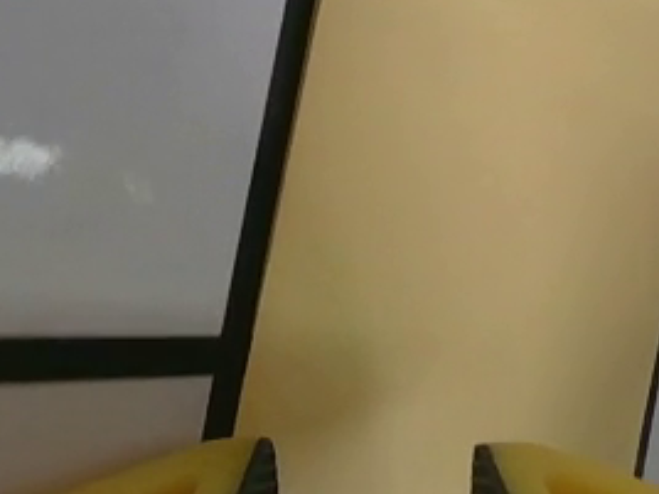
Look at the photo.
Do you think the point at 87,13 or the point at 461,283 is closer to the camera? Answer in a sentence. In this photo, of the point at 87,13 and the point at 461,283, the one closer to the camera is the point at 87,13.
If you measured straight from the point at 244,482 to the point at 158,446 with a ruler, what would you get? Answer in a sentence. The actual distance between the point at 244,482 and the point at 158,446 is close to 1.3 cm.
For the log: distance between the point at 414,254 and the point at 87,13? Answer in a sentence. The estimated distance from the point at 87,13 to the point at 414,254 is 5.2 cm.
Determine whether the point at 446,79 or the point at 158,446 is closer to the camera. Answer in a sentence. The nearer to the camera, of the point at 446,79 and the point at 158,446, is the point at 158,446.
